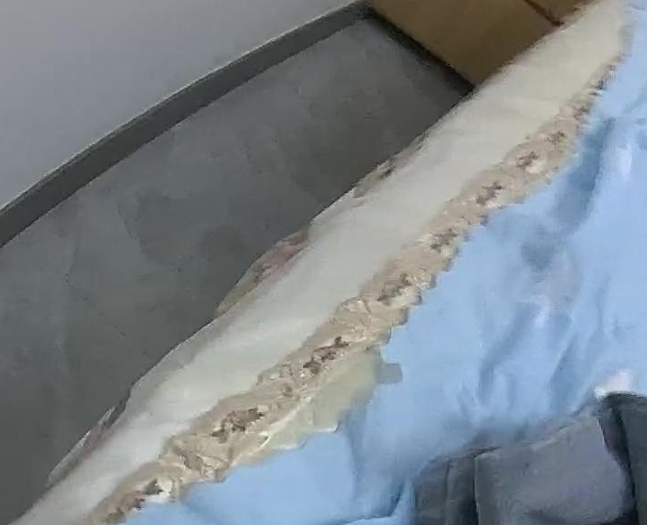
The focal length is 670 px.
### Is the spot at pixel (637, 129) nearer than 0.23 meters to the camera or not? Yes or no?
No.

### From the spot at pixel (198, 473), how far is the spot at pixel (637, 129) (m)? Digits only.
0.450

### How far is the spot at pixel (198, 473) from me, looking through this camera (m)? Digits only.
0.246

